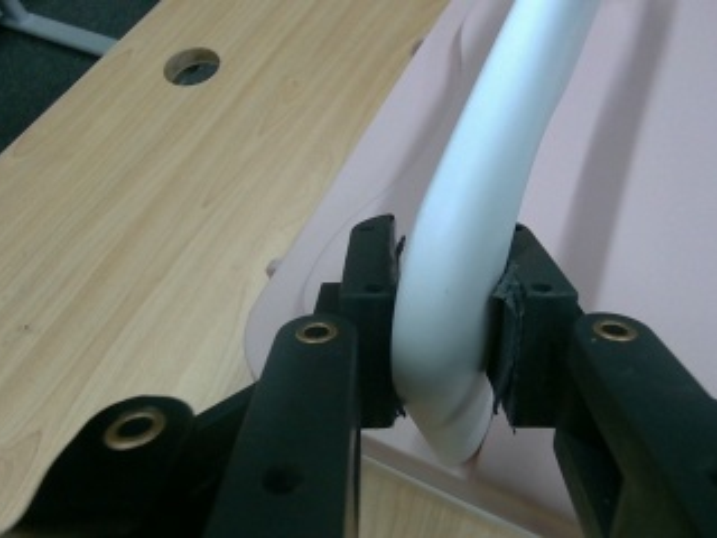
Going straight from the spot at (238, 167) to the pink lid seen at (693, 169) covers 30.5cm.
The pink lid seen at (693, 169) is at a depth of 18.3cm.
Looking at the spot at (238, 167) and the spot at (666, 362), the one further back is the spot at (238, 167).
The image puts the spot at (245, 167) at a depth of 38.3cm.
